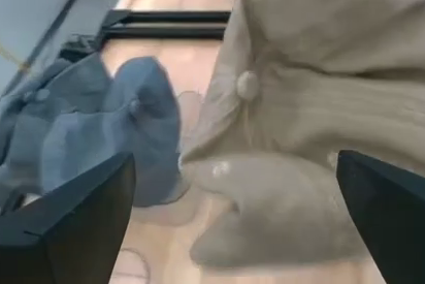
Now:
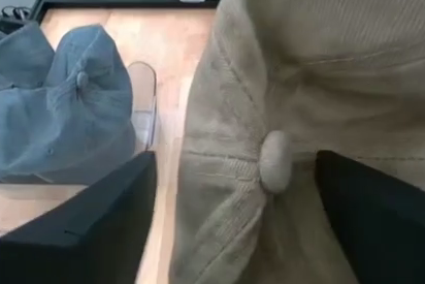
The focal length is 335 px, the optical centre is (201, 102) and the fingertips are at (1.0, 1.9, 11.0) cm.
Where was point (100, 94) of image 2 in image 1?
[151, 121]
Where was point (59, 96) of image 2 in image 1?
[114, 121]
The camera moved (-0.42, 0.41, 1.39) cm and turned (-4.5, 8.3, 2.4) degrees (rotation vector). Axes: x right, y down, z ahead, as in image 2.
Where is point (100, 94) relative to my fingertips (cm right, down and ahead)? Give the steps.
Same point in image 1: (151, 121)
Lens distortion: small
With the camera's turn undone = (151, 121) rotated by (4.5, -8.3, -2.4) degrees = (100, 98)
Disparity in y = 98 - 94 = 4 px, too small to triangulate
Estimated depth ~ 33.7 cm
Right of the camera = (x - centre x) * depth / focal length = (100 - 201) * 33.7 / 335 = -10.2 cm
Down from the camera = (y - centre y) * depth / focal length = (94 - 102) * 33.7 / 335 = -0.8 cm
From the fingertips = (right, down, depth) - fingertips = (-10.2, -0.8, 33.7) - (1.0, 1.9, 11.0) = (-11.2, -2.7, 22.7) cm
Between the fingers? no
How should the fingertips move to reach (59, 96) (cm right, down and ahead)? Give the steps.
Same point in image 1: (114, 121)
Lens distortion: small
With the camera's turn undone = (114, 121) rotated by (4.5, -8.3, -2.4) degrees = (60, 100)
Disparity in y = 100 - 96 = 4 px, too small to triangulate
Estimated depth ~ 30.7 cm
Right of the camera = (x - centre x) * depth / focal length = (59 - 201) * 30.7 / 335 = -13.0 cm
Down from the camera = (y - centre y) * depth / focal length = (96 - 102) * 30.7 / 335 = -0.5 cm
From the fingertips = (right, down, depth) - fingertips = (-13.0, -0.5, 30.7) - (1.0, 1.9, 11.0) = (-14.0, -2.4, 19.7) cm
Between the fingers? no
